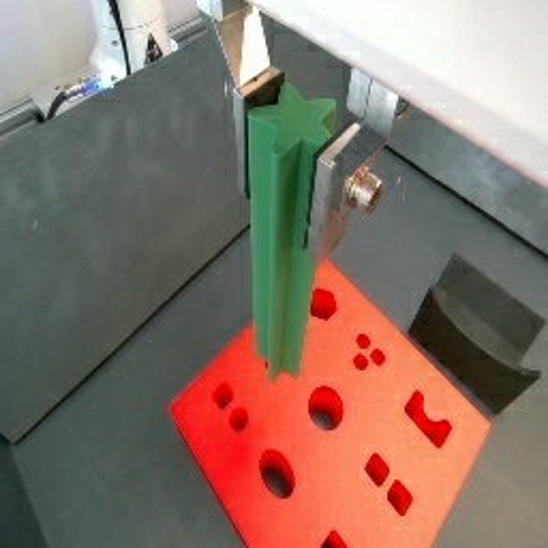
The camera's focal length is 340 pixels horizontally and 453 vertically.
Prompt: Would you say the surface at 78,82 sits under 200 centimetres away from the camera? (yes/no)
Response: yes

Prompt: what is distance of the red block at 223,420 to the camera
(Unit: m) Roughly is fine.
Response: 0.33 metres

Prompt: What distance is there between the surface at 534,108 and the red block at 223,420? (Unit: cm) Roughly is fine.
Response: 31 centimetres

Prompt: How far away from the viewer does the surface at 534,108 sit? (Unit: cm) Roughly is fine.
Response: 6 centimetres

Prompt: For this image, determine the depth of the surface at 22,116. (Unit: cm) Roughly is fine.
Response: 62 centimetres

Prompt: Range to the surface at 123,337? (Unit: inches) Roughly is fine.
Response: 17 inches

